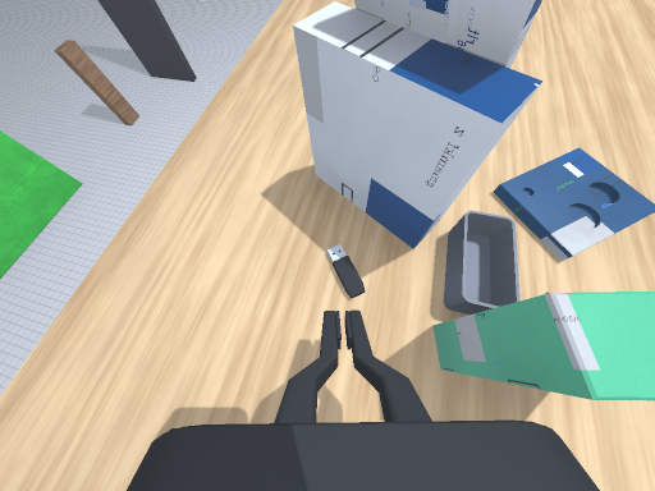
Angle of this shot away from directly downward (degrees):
25
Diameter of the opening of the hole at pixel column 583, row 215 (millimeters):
23
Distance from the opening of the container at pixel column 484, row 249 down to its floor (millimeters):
27
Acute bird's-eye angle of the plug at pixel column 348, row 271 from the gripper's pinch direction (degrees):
66
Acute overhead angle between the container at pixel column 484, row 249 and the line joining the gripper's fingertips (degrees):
74
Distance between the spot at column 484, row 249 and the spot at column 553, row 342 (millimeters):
128
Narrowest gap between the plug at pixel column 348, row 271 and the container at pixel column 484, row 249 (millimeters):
58
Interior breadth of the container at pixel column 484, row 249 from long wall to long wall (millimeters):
29
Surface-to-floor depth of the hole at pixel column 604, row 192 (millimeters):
6
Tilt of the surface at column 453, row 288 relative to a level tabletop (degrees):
90
